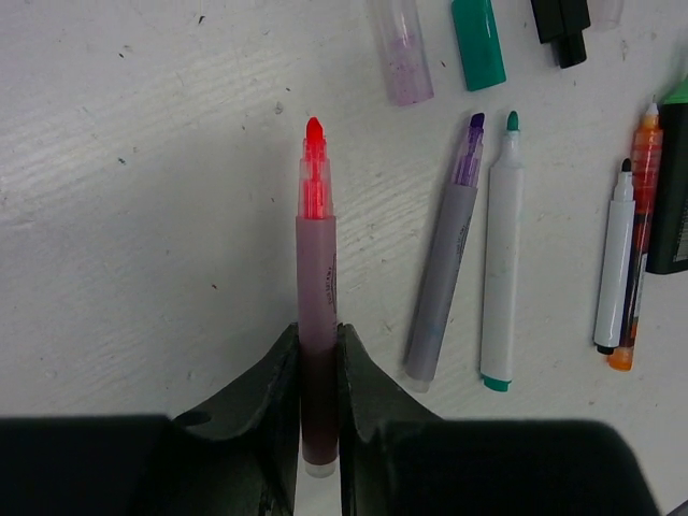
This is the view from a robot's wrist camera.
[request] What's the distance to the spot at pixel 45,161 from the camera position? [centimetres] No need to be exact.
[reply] 12 cm
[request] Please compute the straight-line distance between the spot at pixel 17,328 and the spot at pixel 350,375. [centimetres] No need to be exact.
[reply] 10 cm
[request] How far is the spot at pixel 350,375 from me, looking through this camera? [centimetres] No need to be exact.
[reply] 10 cm
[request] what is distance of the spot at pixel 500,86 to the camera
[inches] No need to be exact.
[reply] 6 in
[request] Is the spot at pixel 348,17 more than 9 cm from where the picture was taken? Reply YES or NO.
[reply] YES
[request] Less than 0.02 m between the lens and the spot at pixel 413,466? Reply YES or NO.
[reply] NO
